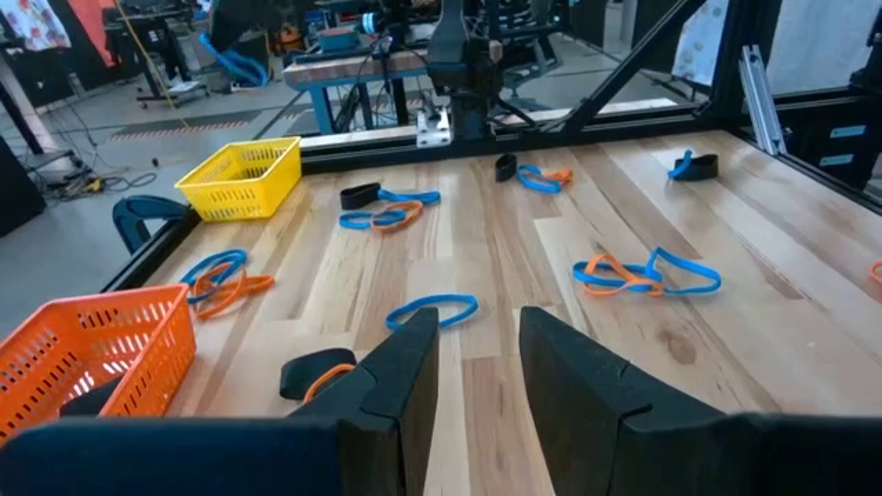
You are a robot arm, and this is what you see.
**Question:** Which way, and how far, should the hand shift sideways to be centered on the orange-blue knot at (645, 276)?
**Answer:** Right by 6.2 in

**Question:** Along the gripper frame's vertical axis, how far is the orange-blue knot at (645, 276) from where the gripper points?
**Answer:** Down by 3.6 in

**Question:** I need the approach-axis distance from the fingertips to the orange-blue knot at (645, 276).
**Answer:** 9.7 in

